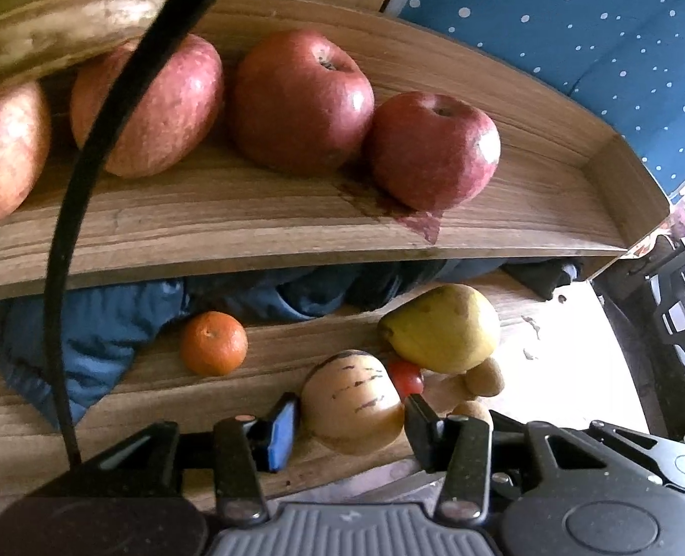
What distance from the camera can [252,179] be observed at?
0.533 feet

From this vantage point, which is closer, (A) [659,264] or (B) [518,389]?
(B) [518,389]

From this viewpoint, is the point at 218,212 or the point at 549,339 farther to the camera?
the point at 549,339

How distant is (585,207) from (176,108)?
0.338 meters

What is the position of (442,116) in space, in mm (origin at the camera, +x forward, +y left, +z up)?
(154, -45, 75)

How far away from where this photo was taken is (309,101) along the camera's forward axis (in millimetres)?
136

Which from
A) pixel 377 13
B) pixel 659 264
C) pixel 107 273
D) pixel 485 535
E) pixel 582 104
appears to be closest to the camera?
pixel 485 535

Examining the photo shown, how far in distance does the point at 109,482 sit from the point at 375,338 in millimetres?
180

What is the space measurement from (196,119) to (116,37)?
0.048 metres

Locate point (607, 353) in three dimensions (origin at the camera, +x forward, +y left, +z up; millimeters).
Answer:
(305, -274, -72)

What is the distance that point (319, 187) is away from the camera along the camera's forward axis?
6.91 inches

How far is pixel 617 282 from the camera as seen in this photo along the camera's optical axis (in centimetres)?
163.0

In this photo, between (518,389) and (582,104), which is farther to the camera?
(582,104)

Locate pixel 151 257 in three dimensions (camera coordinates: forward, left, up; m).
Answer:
(0.128, 0.073, 0.009)

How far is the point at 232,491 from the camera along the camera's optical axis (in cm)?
6.1

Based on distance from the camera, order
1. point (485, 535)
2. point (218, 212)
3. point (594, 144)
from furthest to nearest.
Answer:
point (594, 144) > point (218, 212) > point (485, 535)

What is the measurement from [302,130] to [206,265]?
0.218ft

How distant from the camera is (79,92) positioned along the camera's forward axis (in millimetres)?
100

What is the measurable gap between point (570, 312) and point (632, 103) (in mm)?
235

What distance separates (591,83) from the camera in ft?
0.814

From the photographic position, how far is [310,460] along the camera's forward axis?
17.1 centimetres

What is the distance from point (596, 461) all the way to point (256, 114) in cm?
16.3

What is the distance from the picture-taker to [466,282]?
27.6cm
